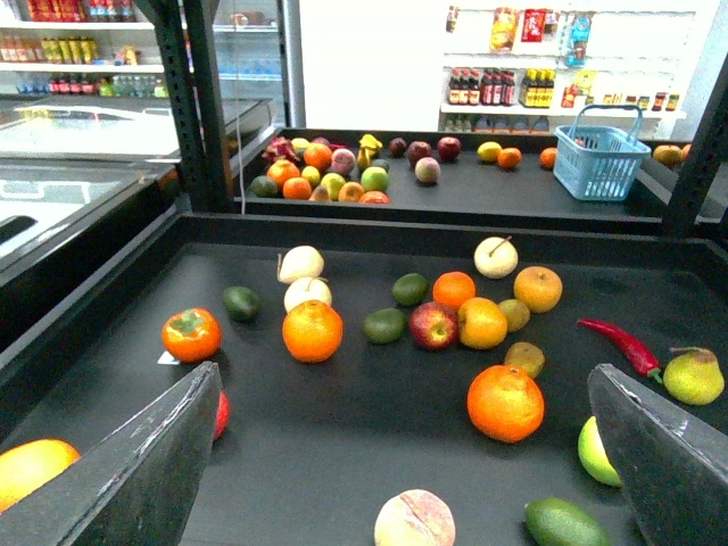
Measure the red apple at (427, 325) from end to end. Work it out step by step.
True span ≈ 8.2 cm
Endpoints: (408, 325), (457, 325)
Span in pixels = 457 − 408 = 49 px
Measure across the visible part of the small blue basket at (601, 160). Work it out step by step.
True span ≈ 32.5 cm
Endpoints: (557, 151), (649, 154)
Span in pixels = √((649 − 557)² + (154 − 151)²) = 92 px
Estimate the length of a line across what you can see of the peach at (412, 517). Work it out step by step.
True span ≈ 7.9 cm
Endpoints: (378, 517), (453, 517)
Span in pixels = 453 − 378 = 75 px
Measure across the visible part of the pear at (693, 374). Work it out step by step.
True span ≈ 8.6 cm
Endpoints: (693, 347), (693, 405)
Span in pixels = 405 − 347 = 58 px
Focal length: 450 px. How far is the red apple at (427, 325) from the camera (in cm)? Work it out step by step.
Distance = focal length × true span ÷ span in pixels = 450 × 8.2 ÷ 49 = 75.3 cm
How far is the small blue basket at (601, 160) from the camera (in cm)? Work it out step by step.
Distance = focal length × true span ÷ span in pixels = 450 × 32.5 ÷ 92 = 159.0 cm
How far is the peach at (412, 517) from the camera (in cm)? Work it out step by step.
Distance = focal length × true span ÷ span in pixels = 450 × 7.9 ÷ 75 = 47.4 cm
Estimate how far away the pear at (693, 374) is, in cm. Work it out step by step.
Distance = focal length × true span ÷ span in pixels = 450 × 8.6 ÷ 58 = 66.7 cm
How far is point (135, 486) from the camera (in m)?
0.07
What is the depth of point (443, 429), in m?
0.64
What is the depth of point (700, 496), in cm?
7.1
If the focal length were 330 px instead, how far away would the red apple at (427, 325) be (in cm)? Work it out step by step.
Distance = focal length × true span ÷ span in pixels = 330 × 8.2 ÷ 49 = 55.2 cm
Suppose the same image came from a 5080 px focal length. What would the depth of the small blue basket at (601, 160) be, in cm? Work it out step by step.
Distance = focal length × true span ÷ span in pixels = 5080 × 32.5 ÷ 92 = 1794.6 cm
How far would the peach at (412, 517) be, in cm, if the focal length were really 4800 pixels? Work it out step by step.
Distance = focal length × true span ÷ span in pixels = 4800 × 7.9 ÷ 75 = 505.6 cm
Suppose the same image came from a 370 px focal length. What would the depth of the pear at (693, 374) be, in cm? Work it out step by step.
Distance = focal length × true span ÷ span in pixels = 370 × 8.6 ÷ 58 = 54.9 cm
